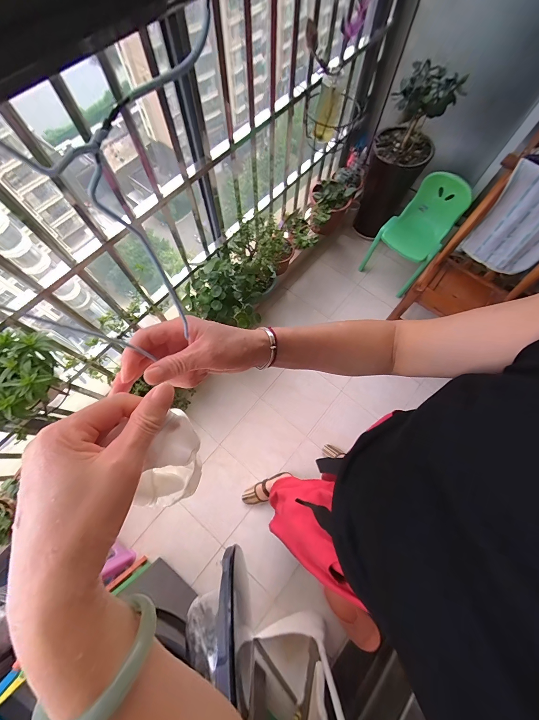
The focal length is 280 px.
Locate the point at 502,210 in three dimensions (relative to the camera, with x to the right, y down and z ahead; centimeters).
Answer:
(95.5, -61.0, 114.2)

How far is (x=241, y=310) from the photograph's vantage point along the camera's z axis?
118.6 cm

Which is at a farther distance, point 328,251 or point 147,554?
point 328,251

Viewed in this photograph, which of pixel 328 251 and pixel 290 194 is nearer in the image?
pixel 290 194

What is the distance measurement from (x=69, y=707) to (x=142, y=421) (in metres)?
0.14

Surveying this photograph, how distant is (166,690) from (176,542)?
122.3 cm

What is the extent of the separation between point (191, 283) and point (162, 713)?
45.22 inches

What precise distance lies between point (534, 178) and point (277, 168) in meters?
0.97

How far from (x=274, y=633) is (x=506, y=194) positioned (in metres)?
1.90

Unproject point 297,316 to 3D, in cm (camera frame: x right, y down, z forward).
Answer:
(16.6, -26.2, 168.2)

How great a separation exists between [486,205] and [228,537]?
1.78 meters

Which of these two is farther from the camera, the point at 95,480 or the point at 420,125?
the point at 420,125

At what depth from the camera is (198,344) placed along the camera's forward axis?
0.27 meters

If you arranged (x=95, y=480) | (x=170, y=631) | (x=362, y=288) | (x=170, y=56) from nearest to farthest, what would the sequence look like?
(x=95, y=480)
(x=170, y=56)
(x=170, y=631)
(x=362, y=288)

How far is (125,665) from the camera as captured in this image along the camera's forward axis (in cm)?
15.3

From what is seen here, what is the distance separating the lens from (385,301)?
161.7 centimetres

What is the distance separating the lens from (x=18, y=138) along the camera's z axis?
19.71 inches

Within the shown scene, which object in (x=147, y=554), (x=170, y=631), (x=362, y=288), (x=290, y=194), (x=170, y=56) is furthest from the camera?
(x=362, y=288)

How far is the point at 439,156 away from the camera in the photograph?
1397mm

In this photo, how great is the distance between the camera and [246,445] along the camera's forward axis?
1356 millimetres

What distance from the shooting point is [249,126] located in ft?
2.93

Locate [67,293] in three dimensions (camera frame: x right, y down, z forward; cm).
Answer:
(-63.2, -20.8, 87.1)

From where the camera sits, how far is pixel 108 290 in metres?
0.94
